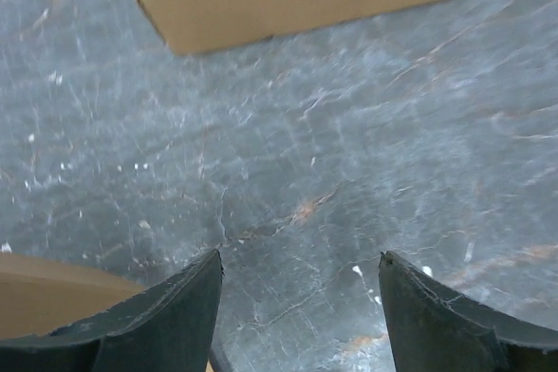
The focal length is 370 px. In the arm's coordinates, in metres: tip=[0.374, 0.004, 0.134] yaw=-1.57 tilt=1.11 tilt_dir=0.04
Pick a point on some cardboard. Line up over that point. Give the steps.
Cardboard: pixel (195, 20)
Going straight down, the gripper lands at: (310, 277)
Error right in the image ≈ -0.081 m
Error up in the image ≈ 0.180 m
Image right, in the arm's axes = (cos(yaw), sin(yaw)) = (cos(-1.57), sin(-1.57)) = (0.001, -1.000)
Image up, in the arm's axes = (-sin(yaw), cos(yaw)) = (1.000, 0.001)
Move = error right · image right + error up · image up = -0.081 · (0.001, -1.000) + 0.180 · (1.000, 0.001) = (0.180, 0.081) m
Target = tip + move = (0.374, 0.004) + (0.180, 0.081) = (0.554, 0.085) m
Length of the move = √(0.180² + 0.081²) = 0.197 m
Lined up before the move (within 0.02 m)? 0.197 ≥ 0.02, so no
